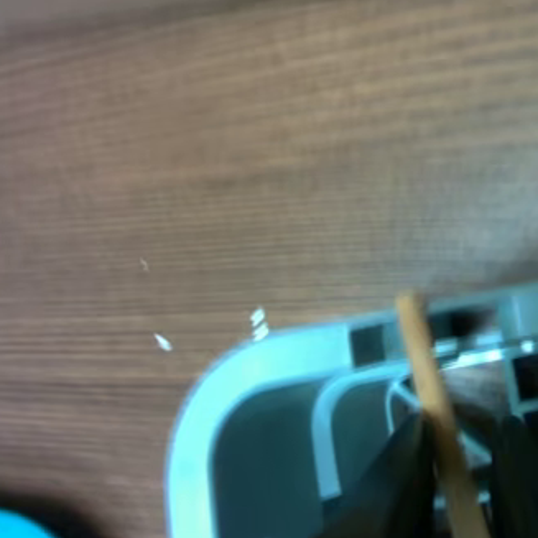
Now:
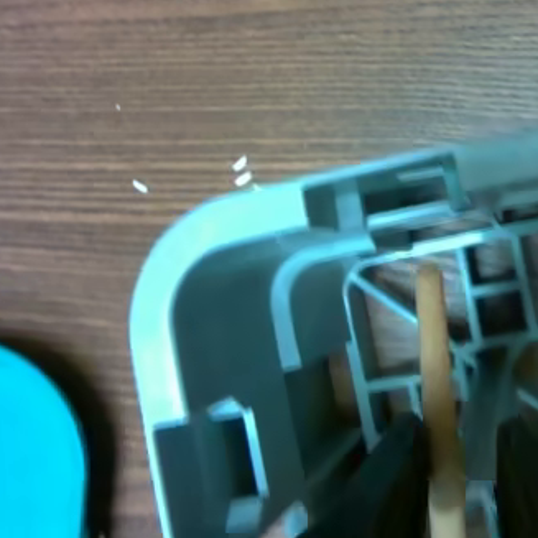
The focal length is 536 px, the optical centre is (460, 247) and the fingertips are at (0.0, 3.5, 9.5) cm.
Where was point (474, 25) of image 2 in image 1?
[481, 171]
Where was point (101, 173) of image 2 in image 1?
[128, 327]
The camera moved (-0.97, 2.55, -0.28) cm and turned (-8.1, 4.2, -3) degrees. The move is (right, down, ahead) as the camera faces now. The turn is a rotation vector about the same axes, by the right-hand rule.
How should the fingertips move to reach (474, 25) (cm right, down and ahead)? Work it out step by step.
Match in image 1: (481, 171)
Lens distortion: small
Corrected for the turn = (481, 171) rotated by (8.1, -4.2, 3) degrees = (448, 92)
Shift in y = 92 - 25 = 67 px
Pixels from centre = 92 - 247 = -155 px
Depth = (focal length * move down - pixels from centre * move ahead) / shift = (536 * 2.55 - (-155) * (-0.28)) / 67 = (1366.8 - 43.4) / 67 = 1323.4 / 67 = 19.8 cm
Right of the camera = (x - centre x) * depth / focal length = (474 - 460) * 19.8 / 536 = 0.5 cm
Down from the camera = (y - centre y) * depth / focal length = (25 - 247) * 19.8 / 536 = -8.2 cm
From the fingertips = (right, down, depth) - fingertips = (0.5, -8.2, 19.8) - (0.0, 3.5, 9.5) = (0.5, -11.7, 10.3) cm
Is that point where the fingertips would close? no
